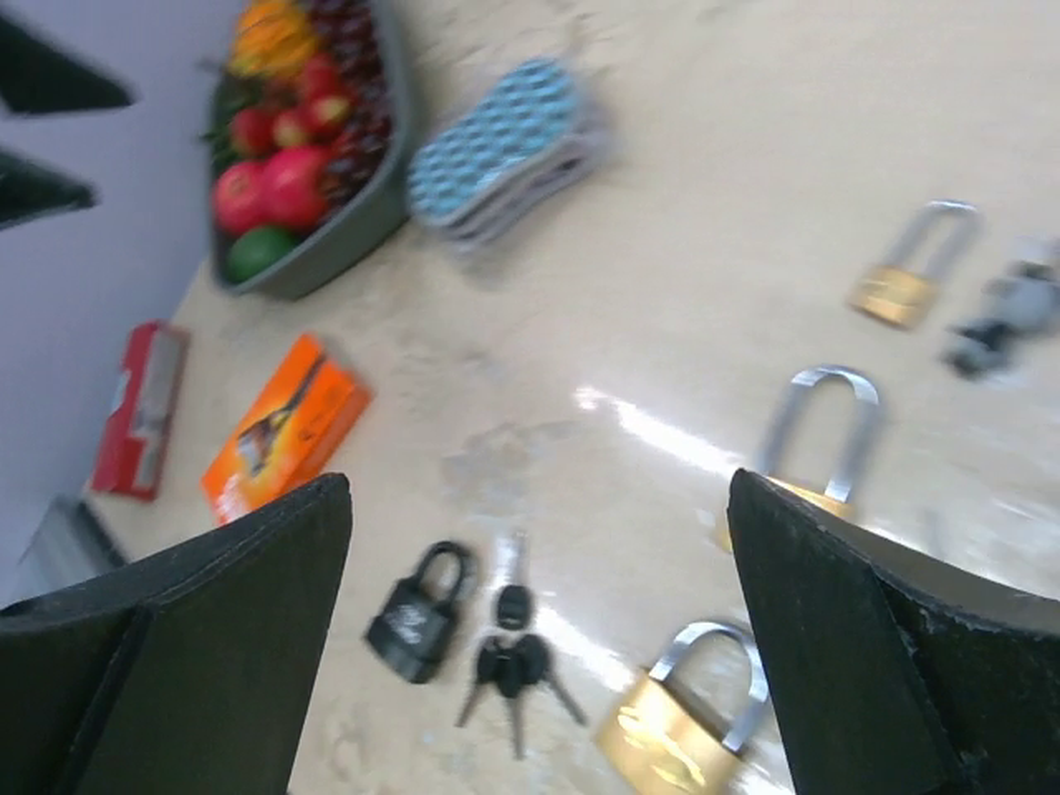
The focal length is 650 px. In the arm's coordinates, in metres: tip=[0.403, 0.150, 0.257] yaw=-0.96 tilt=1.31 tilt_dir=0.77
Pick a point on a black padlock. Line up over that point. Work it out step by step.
Black padlock: at (409, 636)
Spot straight below the gripper: (779, 592)
Error right in the picture ≈ -0.231 m
Error up in the picture ≈ -0.016 m
Picture right, in the arm's axes = (cos(yaw), sin(yaw)) = (cos(-0.96), sin(-0.96)) = (0.574, -0.819)
Picture up, in the arm's axes = (-sin(yaw), cos(yaw)) = (0.819, 0.574)
Move = error right × picture right + error up × picture up = -0.231 × (0.574, -0.819) + (-0.016) × (0.819, 0.574) = (-0.146, 0.180) m
Target = tip + move = (0.403, 0.150) + (-0.146, 0.180) = (0.257, 0.330) m
Distance to move = √((-0.146)² + 0.180²) = 0.232 m
Lined up before the move (within 0.02 m)? 0.232 ≥ 0.02, so no
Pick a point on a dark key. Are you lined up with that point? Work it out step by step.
Dark key: at (509, 679)
Spot straight below the gripper: (779, 592)
Error right in the picture ≈ -0.166 m
Error up in the picture ≈ -0.042 m
Picture right, in the arm's axes = (cos(yaw), sin(yaw)) = (cos(-0.96), sin(-0.96)) = (0.574, -0.819)
Picture up, in the arm's axes = (-sin(yaw), cos(yaw)) = (0.819, 0.574)
Move = error right × picture right + error up × picture up = -0.166 × (0.574, -0.819) + (-0.042) × (0.819, 0.574) = (-0.130, 0.112) m
Target = tip + move = (0.403, 0.150) + (-0.130, 0.112) = (0.273, 0.262) m
Distance to move = √((-0.130)² + 0.112²) = 0.172 m
Lined up (within 0.02 m)? 0.172 ≥ 0.02, so no
